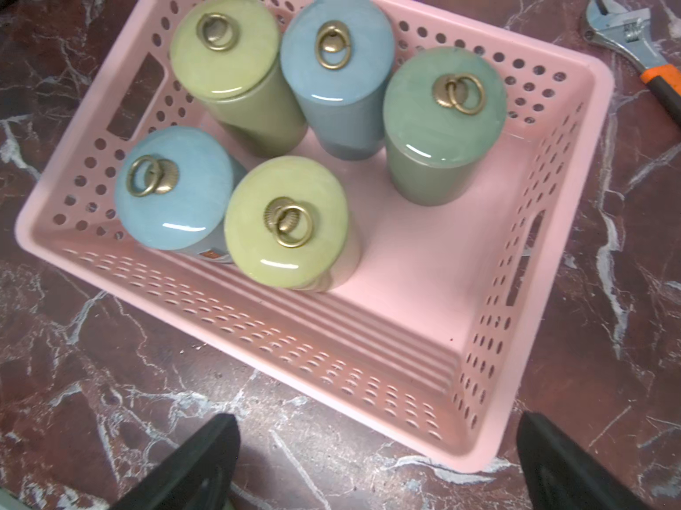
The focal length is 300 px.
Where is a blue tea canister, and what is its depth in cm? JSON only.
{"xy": [338, 44], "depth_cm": 19.2}
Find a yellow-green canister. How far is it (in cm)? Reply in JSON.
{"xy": [226, 39], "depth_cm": 19.8}
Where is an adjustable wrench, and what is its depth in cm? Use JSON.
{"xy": [616, 28], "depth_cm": 27.4}
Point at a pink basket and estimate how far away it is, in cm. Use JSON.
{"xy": [408, 348], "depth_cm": 25.3}
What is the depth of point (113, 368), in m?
0.27
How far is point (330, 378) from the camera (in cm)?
19.5
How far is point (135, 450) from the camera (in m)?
0.26
